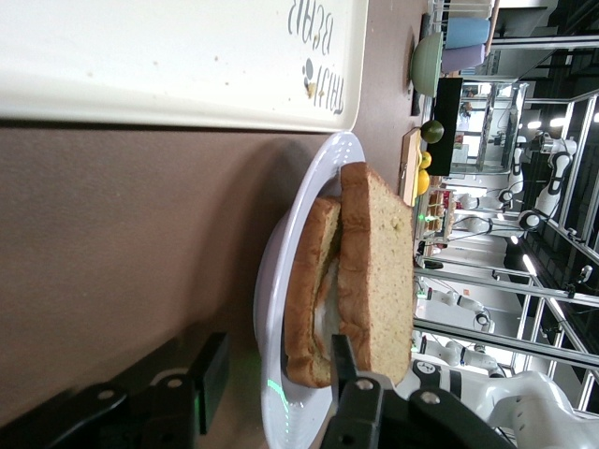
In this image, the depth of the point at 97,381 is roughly 11.6 centimetres.
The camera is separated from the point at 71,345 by 10.6 centimetres.
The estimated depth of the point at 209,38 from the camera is 14.6 centimetres.
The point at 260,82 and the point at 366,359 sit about 16.6 centimetres from each other.
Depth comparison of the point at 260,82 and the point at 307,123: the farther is the point at 307,123.
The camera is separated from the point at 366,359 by 21.3 centimetres.
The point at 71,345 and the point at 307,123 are 20.0 centimetres apart.
